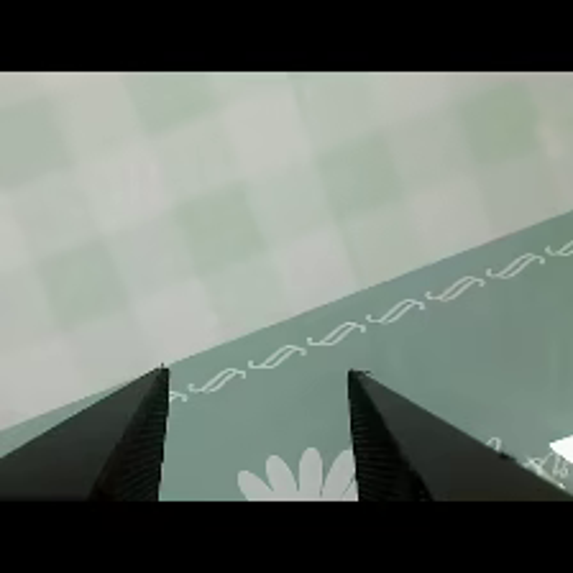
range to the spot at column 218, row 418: 13.5 in.
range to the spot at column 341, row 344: 13.4 in.
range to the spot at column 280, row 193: 12.8 in.
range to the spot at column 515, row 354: 13.6 in.
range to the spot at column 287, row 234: 13.0 in.
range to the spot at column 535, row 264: 13.4 in.
